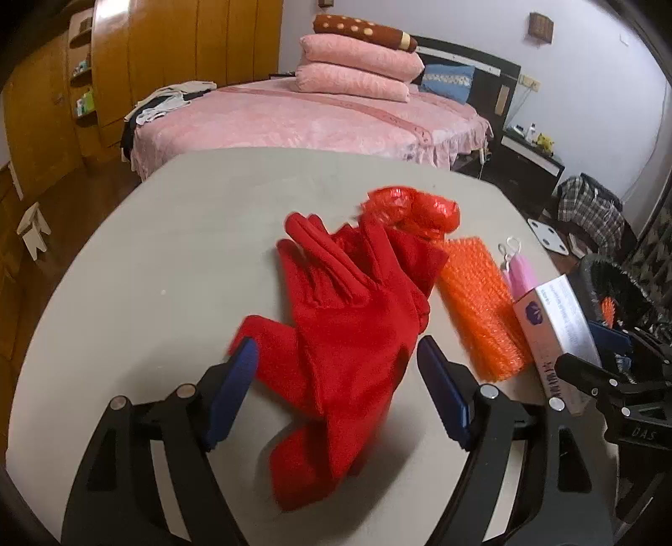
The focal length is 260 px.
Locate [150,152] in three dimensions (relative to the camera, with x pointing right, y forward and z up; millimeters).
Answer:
(-733, 723, 484)

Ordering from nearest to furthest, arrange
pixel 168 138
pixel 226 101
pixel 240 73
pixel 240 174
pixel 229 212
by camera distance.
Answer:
pixel 229 212 < pixel 240 174 < pixel 168 138 < pixel 226 101 < pixel 240 73

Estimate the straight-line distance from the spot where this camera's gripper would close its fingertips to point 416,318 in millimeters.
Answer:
51

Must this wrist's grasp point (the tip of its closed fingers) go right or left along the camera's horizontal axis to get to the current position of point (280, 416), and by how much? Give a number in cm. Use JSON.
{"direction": "left", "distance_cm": 3.1}

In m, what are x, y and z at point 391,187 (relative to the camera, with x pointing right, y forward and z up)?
(0.049, 0.223, 0.080)

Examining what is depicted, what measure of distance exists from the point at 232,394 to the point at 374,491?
3.56 inches

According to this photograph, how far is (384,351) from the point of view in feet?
0.41

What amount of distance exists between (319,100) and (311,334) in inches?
42.82

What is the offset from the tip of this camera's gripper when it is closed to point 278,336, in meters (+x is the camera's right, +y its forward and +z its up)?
(-0.032, 0.003, 0.002)

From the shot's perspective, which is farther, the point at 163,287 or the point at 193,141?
the point at 193,141

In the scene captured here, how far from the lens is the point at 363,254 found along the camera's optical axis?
0.555ft

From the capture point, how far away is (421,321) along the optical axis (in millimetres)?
160

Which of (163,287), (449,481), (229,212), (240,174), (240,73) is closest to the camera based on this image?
(449,481)

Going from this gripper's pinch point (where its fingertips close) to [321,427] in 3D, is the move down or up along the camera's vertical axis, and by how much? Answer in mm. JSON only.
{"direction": "down", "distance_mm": 38}

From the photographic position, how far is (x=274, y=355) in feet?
0.42

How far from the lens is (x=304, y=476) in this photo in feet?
0.29

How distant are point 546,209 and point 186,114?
7.798 feet

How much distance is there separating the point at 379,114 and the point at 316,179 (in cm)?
74.5

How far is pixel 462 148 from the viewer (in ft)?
3.65

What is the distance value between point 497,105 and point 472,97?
0.672 feet

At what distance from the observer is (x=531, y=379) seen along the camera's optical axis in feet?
0.47

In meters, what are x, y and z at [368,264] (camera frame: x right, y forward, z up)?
(0.020, 0.165, 0.007)

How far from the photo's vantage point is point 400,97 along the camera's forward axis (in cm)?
108.3

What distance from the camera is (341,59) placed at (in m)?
0.92

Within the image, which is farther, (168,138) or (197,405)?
(168,138)

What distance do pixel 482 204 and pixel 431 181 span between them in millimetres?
81

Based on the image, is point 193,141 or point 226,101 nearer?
point 193,141
